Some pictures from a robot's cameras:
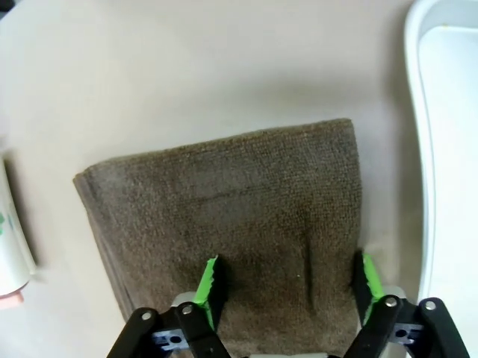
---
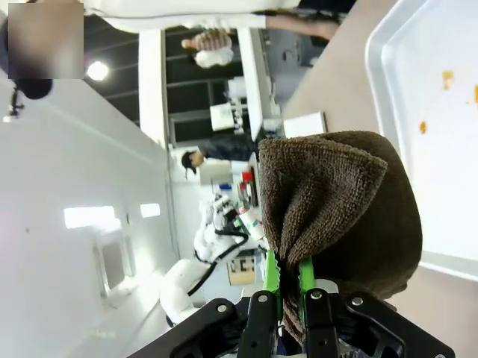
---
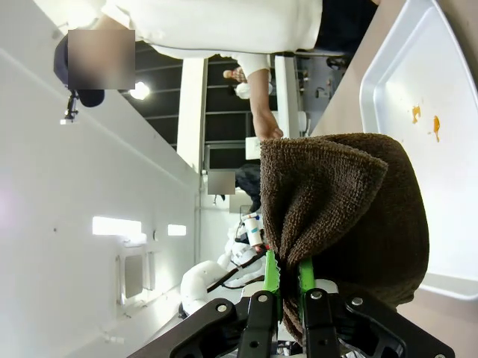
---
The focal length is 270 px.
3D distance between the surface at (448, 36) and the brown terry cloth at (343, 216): 286 mm
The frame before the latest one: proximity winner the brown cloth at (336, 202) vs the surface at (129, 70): the brown cloth at (336, 202)
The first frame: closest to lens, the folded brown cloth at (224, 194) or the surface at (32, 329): the folded brown cloth at (224, 194)
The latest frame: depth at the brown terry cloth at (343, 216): 114 mm
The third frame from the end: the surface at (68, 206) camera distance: 170 mm
